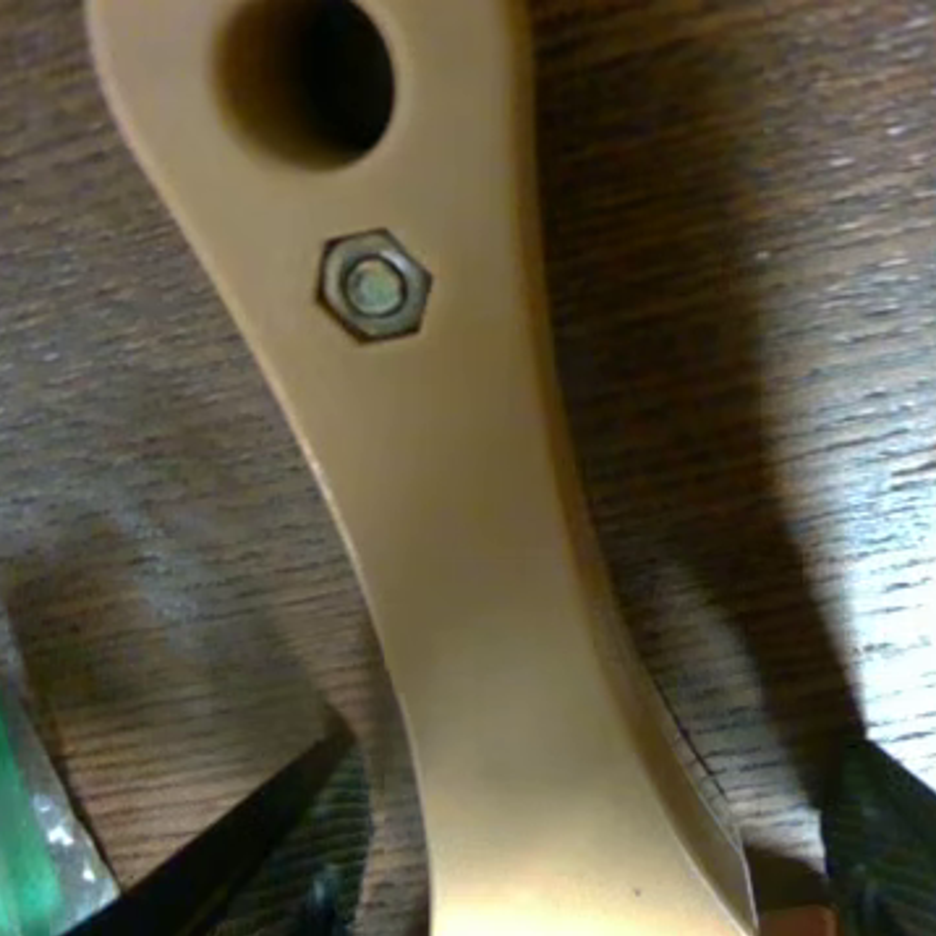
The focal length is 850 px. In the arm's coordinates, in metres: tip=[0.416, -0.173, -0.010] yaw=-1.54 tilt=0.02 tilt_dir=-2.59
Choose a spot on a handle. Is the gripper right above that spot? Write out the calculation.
Handle: pixel (351, 210)
Going straight down, the gripper lands at: (584, 778)
Gap right in the picture ~ -0.015 m
Gap up in the picture ~ 0.063 m
Picture right, in the arm's axes = (cos(yaw), sin(yaw)) = (cos(-1.54), sin(-1.54)) = (0.031, -1.000)
Picture up, in the arm's axes = (-sin(yaw), cos(yaw)) = (1.000, 0.031)
Move = gap right * picture right + gap up * picture up = -0.015 * (0.031, -1.000) + 0.063 * (1.000, 0.031) = (0.063, 0.017) m
New position = tip + move = (0.416, -0.173) + (0.063, 0.017) = (0.479, -0.156) m
Distance to move = sqrt(0.063**2 + 0.017**2) = 0.065 m
Lined up (within 0.02 m)? 0.065 >= 0.02, so no
